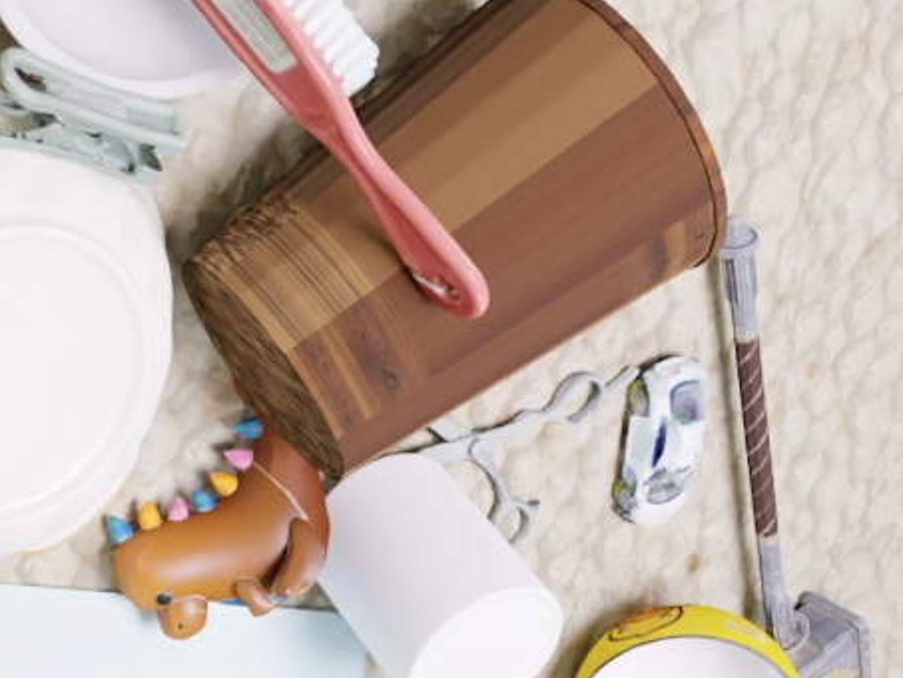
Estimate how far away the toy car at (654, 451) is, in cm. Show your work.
Endpoints: (674, 355), (649, 527)
Real size ≈ 8.4 cm
Size in the image = sqrt((674 - 649)^2 + (527 - 355)^2) = 174 px
Focal length ≈ 1830 px
Depth = focal length * real size / size in the image = 1830 * 8.4 / 174 = 88.3 cm
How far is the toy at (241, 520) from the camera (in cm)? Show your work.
Endpoints: (134, 606), (320, 473)
Real size ≈ 9.2 cm
Size in the image = sqrt((320 - 134)^2 + (606 - 473)^2) = 229 px
Depth = focal length * real size / size in the image = 1830 * 9.2 / 229 = 73.5 cm
